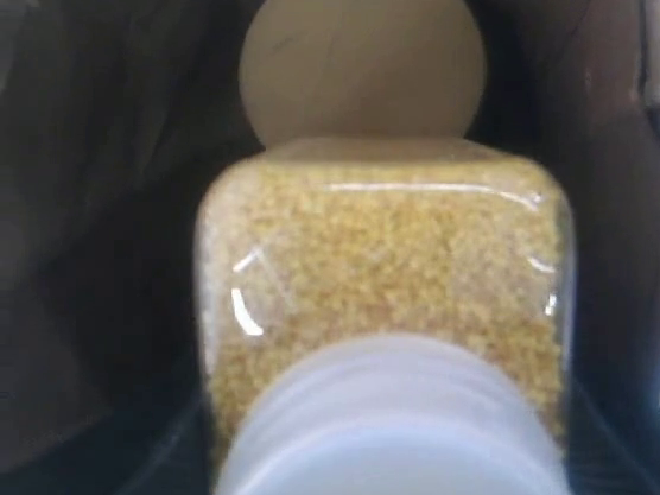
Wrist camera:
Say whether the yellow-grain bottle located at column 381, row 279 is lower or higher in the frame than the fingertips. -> higher
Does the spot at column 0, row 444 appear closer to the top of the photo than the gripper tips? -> no
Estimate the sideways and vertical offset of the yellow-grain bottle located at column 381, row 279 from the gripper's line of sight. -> left: 0.0 inches / up: 1.4 inches
